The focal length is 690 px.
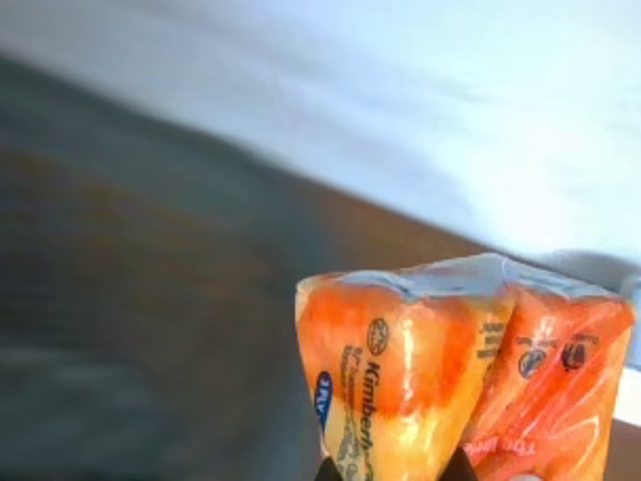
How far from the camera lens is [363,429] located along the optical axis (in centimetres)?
8.3

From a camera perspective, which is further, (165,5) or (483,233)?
(483,233)

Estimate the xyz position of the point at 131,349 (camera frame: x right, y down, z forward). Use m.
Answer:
(-0.141, 0.083, 0.540)

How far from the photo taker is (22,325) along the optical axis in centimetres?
51.8

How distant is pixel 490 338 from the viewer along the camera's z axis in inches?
3.42

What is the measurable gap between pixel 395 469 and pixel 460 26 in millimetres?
447

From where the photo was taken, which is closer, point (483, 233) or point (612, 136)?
point (612, 136)

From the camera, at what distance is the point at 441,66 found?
51.4 centimetres

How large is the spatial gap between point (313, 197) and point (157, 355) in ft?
0.679

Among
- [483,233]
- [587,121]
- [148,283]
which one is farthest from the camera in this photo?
[483,233]

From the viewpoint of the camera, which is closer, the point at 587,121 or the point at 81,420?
the point at 81,420

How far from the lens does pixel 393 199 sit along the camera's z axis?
2.199 ft

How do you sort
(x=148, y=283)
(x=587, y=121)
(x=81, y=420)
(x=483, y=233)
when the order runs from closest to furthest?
(x=81, y=420) → (x=587, y=121) → (x=148, y=283) → (x=483, y=233)

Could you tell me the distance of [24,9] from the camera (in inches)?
22.56

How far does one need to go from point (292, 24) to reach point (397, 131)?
131mm

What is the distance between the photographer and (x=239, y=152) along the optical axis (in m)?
0.653

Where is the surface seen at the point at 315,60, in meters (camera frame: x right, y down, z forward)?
(-0.003, -0.141, 0.540)

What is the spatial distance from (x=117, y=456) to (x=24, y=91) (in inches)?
12.70

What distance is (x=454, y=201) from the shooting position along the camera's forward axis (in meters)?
0.651

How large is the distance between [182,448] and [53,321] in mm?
133

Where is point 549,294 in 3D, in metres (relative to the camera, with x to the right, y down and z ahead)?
(0.033, 0.008, 0.096)

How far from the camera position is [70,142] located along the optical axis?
0.602 metres

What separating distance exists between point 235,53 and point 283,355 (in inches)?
9.73
